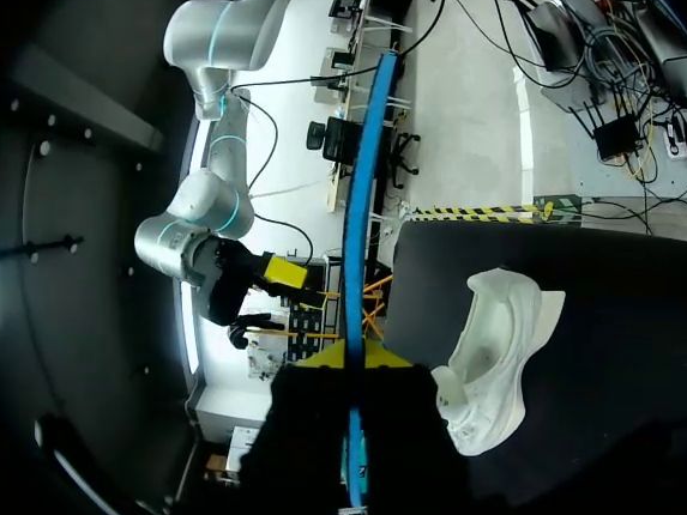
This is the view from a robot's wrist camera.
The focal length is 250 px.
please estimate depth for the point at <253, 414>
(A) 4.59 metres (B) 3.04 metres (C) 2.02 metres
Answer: (B) 3.04 metres
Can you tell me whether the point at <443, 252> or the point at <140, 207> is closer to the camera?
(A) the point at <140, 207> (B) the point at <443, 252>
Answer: (B) the point at <443, 252>
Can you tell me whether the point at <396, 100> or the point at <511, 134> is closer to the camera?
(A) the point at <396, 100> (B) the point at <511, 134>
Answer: (B) the point at <511, 134>
